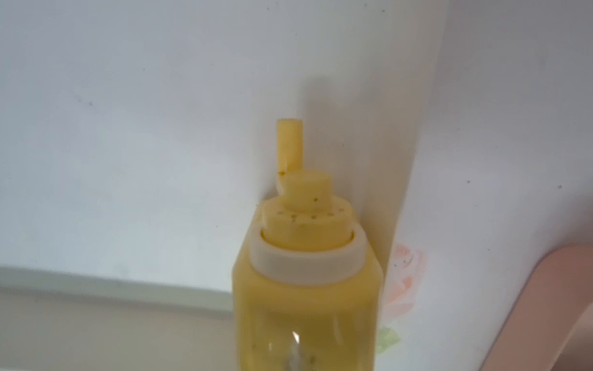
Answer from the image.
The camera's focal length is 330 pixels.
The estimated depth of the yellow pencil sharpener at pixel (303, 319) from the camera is 8.1 cm.
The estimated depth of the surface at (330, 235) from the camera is 9.0 cm.
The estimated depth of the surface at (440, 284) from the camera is 17.1 cm.
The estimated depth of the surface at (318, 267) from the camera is 8.7 cm.
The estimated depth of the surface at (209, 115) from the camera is 15.4 cm.
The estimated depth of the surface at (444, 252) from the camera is 16.6 cm.
